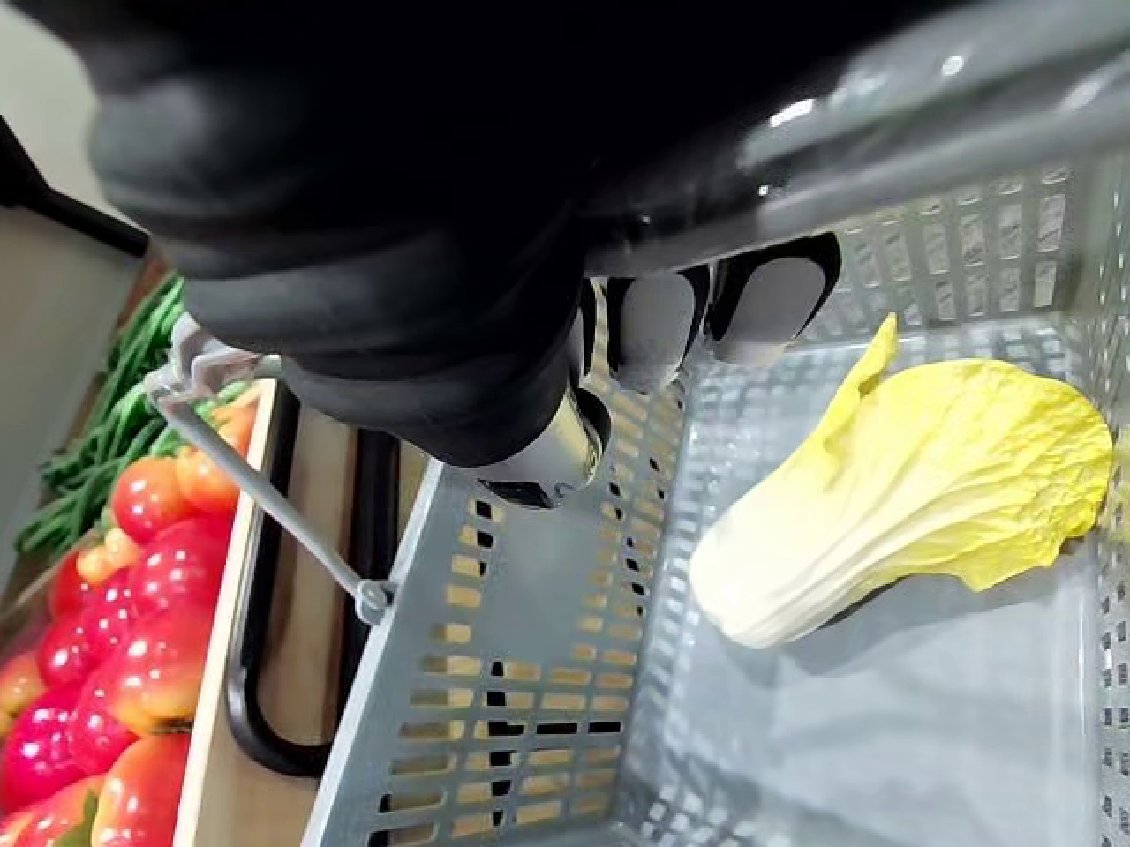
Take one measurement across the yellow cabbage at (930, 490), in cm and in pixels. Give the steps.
Real size ~ 14.5 cm
Opposite edges: (816, 626), (1029, 375)
Apparent size = sqrt((1029 - 816)**2 + (626 - 375)**2) = 329 px
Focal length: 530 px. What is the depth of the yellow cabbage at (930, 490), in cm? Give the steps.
Distance = focal length * real size / apparent size = 530 * 14.5 / 329 = 23.4 cm
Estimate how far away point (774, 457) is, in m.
0.324
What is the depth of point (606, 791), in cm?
29.9
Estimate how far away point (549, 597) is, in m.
0.293
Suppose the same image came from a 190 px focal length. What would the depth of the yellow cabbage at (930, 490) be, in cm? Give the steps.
Distance = focal length * real size / apparent size = 190 * 14.5 / 329 = 8.4 cm
